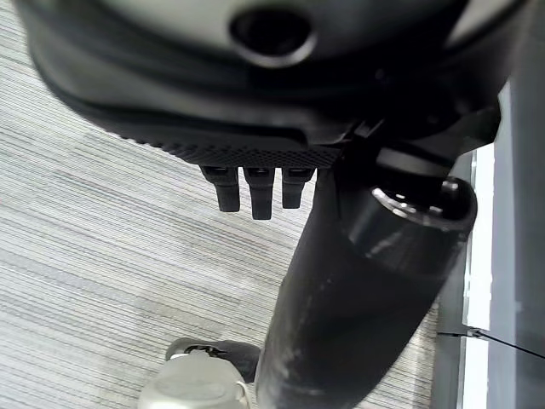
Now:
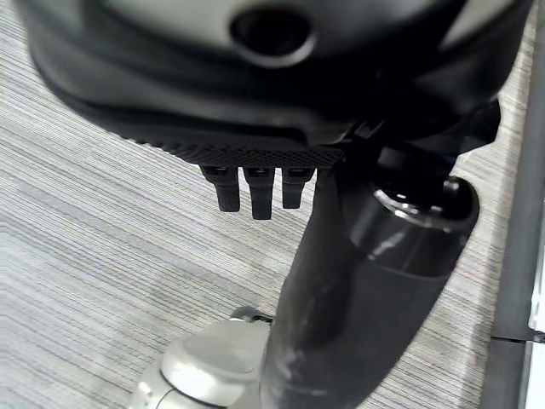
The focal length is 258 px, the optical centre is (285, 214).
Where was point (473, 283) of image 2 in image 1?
hidden
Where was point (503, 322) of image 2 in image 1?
[446, 318]
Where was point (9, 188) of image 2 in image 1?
out of view
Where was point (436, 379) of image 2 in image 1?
[391, 379]
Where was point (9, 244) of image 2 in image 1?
out of view
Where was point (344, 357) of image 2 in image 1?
on the gripper
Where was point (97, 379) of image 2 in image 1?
out of view
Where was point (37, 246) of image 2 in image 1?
out of view
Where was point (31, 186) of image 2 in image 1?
out of view
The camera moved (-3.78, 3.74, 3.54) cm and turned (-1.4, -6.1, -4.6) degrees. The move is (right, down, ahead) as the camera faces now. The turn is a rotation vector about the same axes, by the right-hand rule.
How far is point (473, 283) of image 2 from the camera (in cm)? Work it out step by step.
Match in image 1: hidden, so can't triangulate
Depth ≈ 58.8 cm
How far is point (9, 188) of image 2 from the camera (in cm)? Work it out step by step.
Match in image 1: out of view, so can't triangulate
Depth ≈ 48.3 cm
